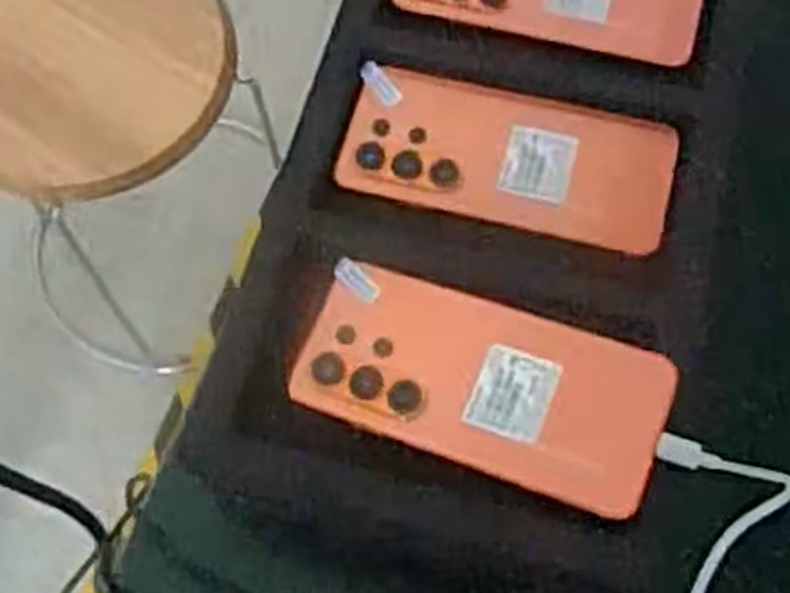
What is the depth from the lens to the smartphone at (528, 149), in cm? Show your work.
Edge pixels: (346, 125), (671, 196)
Real size across the line of sight ≈ 17.3 cm
Apparent size = √((671 − 346)² + (196 − 125)²) = 333 px
Focal length ≈ 1110 px
Distance from the camera = focal length × real size / apparent size = 1110 × 17.3 / 333 = 57.7 cm
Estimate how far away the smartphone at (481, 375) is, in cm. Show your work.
Edge pixels: (304, 334), (658, 451)
Real size across the line of sight ≈ 17.3 cm
Apparent size = √((658 − 304)² + (451 − 334)²) = 373 px
Distance from the camera = focal length × real size / apparent size = 1110 × 17.3 / 373 = 51.5 cm
